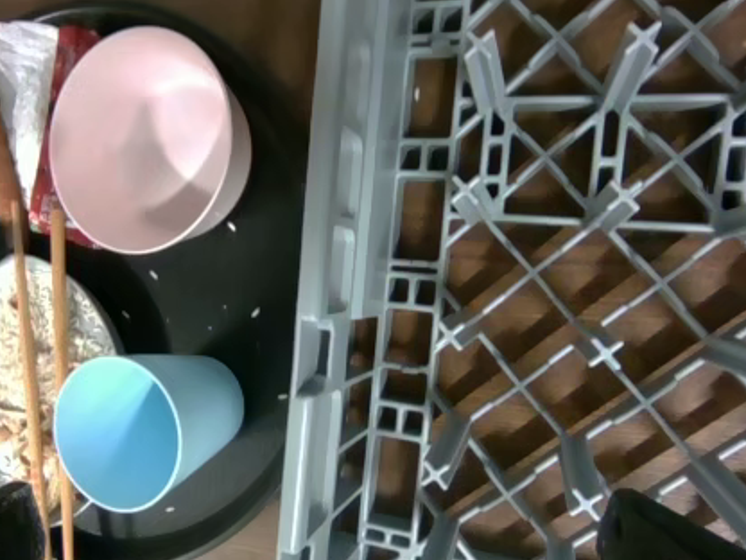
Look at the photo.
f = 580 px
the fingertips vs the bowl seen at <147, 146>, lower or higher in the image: lower
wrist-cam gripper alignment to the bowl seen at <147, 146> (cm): 11 left and 1 up
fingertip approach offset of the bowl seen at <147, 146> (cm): 31
